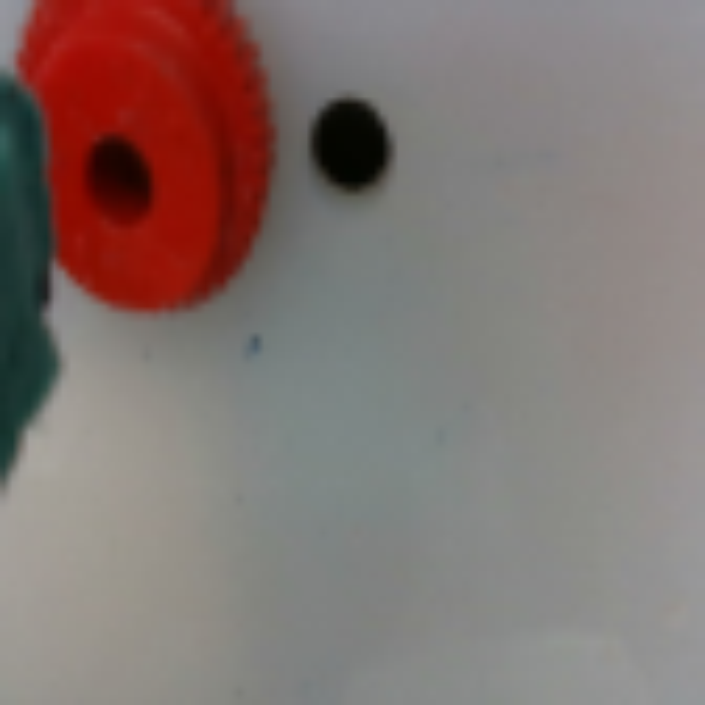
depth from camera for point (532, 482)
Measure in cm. 21.6 cm.
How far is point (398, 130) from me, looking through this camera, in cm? 18.9 cm.
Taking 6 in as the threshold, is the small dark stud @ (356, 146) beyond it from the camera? Yep.
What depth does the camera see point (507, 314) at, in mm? 202 mm.
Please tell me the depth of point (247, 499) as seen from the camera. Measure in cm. 23.3 cm.
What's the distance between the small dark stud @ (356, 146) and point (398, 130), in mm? 14 mm.
